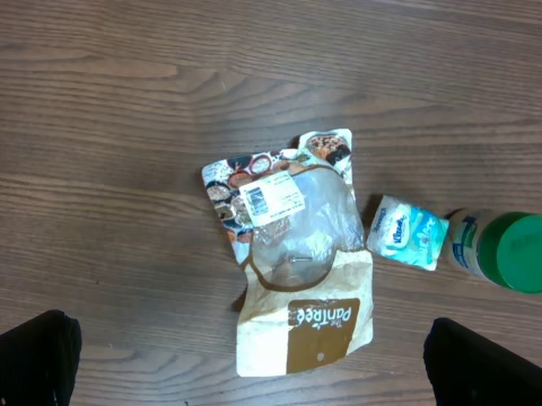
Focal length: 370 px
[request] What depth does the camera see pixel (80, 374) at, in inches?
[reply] It's about 14.0 inches away.
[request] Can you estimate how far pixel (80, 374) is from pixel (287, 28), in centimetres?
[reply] Best guess: 40.2 centimetres.
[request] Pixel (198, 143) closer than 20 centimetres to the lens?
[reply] No
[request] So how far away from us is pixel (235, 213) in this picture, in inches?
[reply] That's 12.4 inches.
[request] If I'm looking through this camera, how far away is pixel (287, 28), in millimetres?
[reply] 359 millimetres or so.
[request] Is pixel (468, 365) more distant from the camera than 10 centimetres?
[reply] No
